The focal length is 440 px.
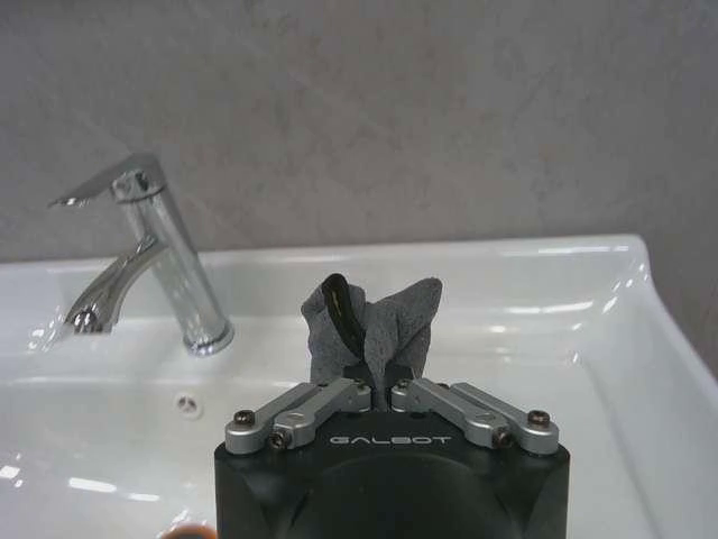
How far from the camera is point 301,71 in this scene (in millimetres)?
347

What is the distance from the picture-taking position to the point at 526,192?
0.37 m

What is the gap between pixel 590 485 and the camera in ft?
0.91

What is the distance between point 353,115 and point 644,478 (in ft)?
1.08

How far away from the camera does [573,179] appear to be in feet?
1.17

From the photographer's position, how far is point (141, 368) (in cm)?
42.1

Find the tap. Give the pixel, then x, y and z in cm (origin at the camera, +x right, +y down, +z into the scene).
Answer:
[152, 252], at (-16.1, -1.6, 34.9)

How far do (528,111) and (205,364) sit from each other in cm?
35.4

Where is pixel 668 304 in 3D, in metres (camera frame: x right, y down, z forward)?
(0.293, 0.031, 0.401)

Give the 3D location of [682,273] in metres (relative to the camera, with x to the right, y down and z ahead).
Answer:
(0.293, 0.001, 0.384)

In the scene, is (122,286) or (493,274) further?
(493,274)

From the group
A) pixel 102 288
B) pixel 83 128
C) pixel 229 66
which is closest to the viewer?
pixel 102 288

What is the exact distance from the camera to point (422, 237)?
40.8 centimetres

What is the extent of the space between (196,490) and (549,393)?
0.32 m

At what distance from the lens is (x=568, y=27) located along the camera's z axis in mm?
303

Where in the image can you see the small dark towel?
[377, 320]

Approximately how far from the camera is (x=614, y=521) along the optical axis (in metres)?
0.25

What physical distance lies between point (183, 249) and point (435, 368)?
0.23m

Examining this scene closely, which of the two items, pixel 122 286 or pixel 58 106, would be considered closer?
pixel 122 286
